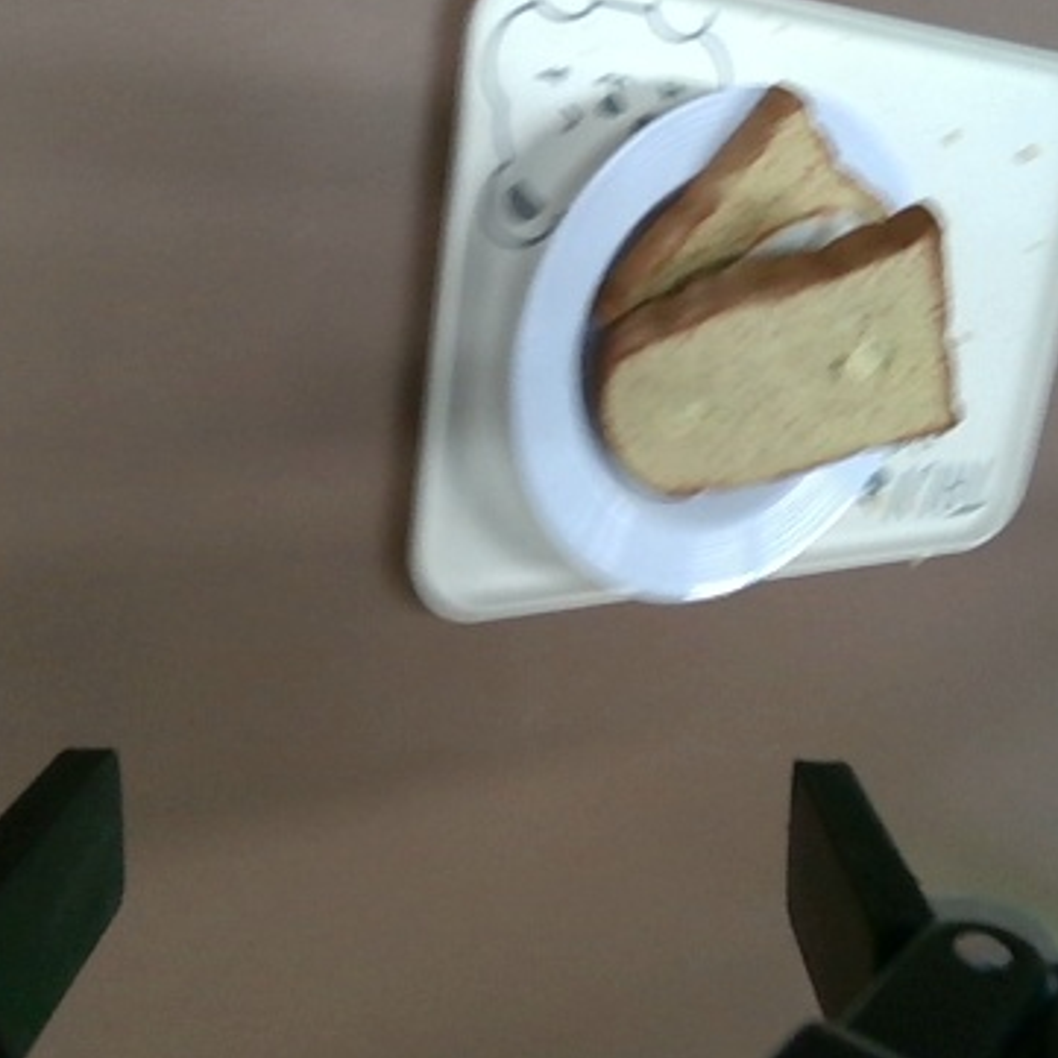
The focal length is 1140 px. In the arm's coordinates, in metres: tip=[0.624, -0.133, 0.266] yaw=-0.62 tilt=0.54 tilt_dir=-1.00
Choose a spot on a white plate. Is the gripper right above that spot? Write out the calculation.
White plate: pixel (649, 546)
Where the gripper would land: (122, 391)
Offset right in the image ≈ 0.208 m
Offset up in the image ≈ -0.101 m
Image right, in the arm's axes = (cos(yaw), sin(yaw)) = (cos(-0.62), sin(-0.62)) = (0.814, -0.581)
Image up, in the arm's axes = (-sin(yaw), cos(yaw)) = (0.581, 0.814)
Move = offset right × image right + offset up × image up = 0.208 × (0.814, -0.581) + (-0.101) × (0.581, 0.814) = (0.111, -0.203) m
New position = tip + move = (0.624, -0.133) + (0.111, -0.203) = (0.735, -0.336) m
Length of the move = √(0.111² + (-0.203)²) = 0.231 m
Lined up (within 0.02 m)? 0.231 ≥ 0.02, so no
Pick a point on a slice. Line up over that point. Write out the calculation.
Slice: pixel (786, 364)
Where the gripper would land: (122, 391)
Offset right in the image ≈ 0.239 m
Offset up in the image ≈ -0.011 m, ignoring height (the point only appears above the landing spot because of the viewpoint)
Image right, in the arm's axes = (cos(yaw), sin(yaw)) = (cos(-0.62), sin(-0.62)) = (0.814, -0.581)
Image up, in the arm's axes = (-sin(yaw), cos(yaw)) = (0.581, 0.814)
Move = offset right × image right + offset up × image up = 0.239 × (0.814, -0.581) + (-0.011) × (0.581, 0.814) = (0.188, -0.148) m
New position = tip + move = (0.624, -0.133) + (0.188, -0.148) = (0.812, -0.281) m
Length of the move = √(0.188² + (-0.148)²) = 0.239 m
Lined up before the move (within 0.02 m)? 0.239 ≥ 0.02, so no
